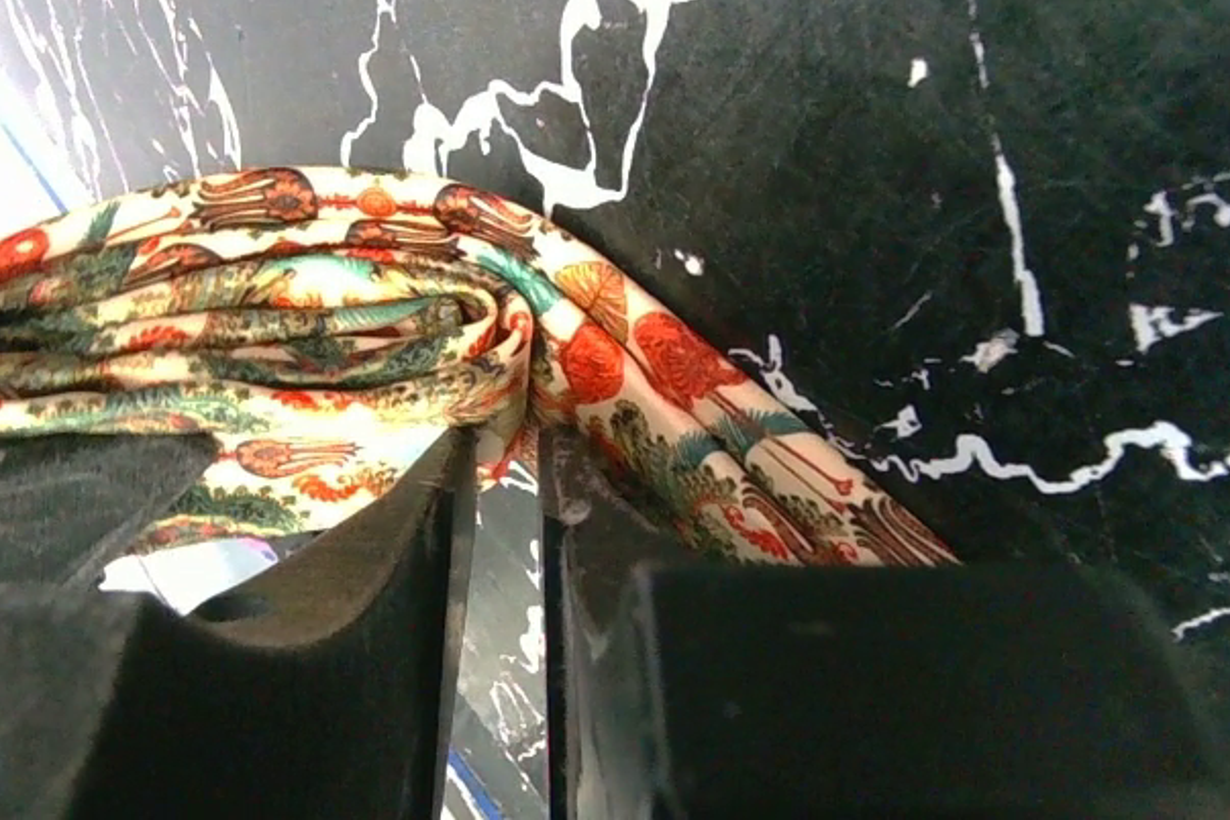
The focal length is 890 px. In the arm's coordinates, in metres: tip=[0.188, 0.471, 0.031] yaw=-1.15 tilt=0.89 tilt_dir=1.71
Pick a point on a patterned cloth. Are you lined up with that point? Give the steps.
Patterned cloth: pixel (309, 311)
Going straight down, the gripper lands at: (501, 444)
Error right in the image: about -0.018 m
Error up in the image: about 0.028 m
Image right, in the arm's axes = (cos(yaw), sin(yaw)) = (cos(-1.15), sin(-1.15)) = (0.408, -0.913)
Image up, in the arm's axes = (-sin(yaw), cos(yaw)) = (0.913, 0.408)
Move = error right * image right + error up * image up = -0.018 * (0.408, -0.913) + 0.028 * (0.913, 0.408) = (0.018, 0.028) m
Target = tip + move = (0.188, 0.471) + (0.018, 0.028) = (0.206, 0.499) m
Length of the move = sqrt(0.018^2 + 0.028^2) = 0.033 m
Lined up (within 0.02 m)? 0.033 >= 0.02, so no
